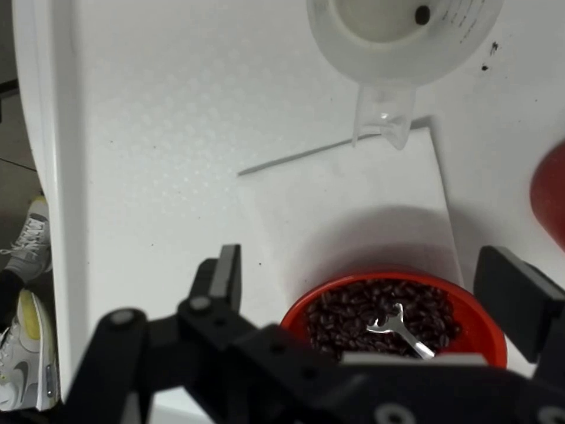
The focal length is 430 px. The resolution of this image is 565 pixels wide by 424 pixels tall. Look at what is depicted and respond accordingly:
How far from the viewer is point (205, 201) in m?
0.346

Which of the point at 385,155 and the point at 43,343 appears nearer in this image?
the point at 385,155

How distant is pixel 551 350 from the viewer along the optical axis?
0.094 m

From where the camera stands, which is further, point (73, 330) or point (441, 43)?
point (73, 330)

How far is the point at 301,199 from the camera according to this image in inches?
12.80

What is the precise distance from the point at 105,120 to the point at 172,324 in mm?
252

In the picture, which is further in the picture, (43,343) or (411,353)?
(43,343)

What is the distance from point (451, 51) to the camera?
22.1 centimetres

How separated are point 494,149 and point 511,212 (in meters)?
0.052

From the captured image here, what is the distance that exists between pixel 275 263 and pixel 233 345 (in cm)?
26.2

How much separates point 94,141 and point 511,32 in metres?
0.297

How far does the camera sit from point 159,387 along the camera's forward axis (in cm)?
11.4

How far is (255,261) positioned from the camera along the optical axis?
14.41 inches

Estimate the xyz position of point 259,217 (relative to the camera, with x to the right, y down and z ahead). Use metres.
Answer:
(-0.018, 0.004, 0.339)

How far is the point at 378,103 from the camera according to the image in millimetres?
287

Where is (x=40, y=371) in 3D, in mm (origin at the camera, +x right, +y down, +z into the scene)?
(-568, 376, 1008)

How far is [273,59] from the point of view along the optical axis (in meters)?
0.289
